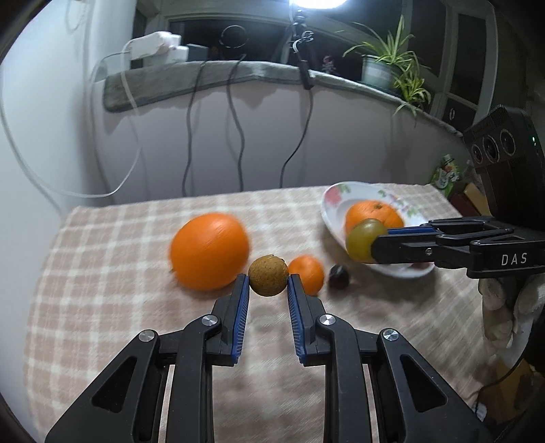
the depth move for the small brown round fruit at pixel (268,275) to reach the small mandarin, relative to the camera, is farther
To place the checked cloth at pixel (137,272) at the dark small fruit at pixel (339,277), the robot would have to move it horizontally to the right in the image.
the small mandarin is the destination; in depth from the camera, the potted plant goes closer
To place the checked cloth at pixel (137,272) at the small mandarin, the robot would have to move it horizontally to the right in the image.
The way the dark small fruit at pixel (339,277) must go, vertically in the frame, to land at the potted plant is up.
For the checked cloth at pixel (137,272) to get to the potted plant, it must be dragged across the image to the right.
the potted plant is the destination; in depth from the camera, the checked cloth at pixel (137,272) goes farther
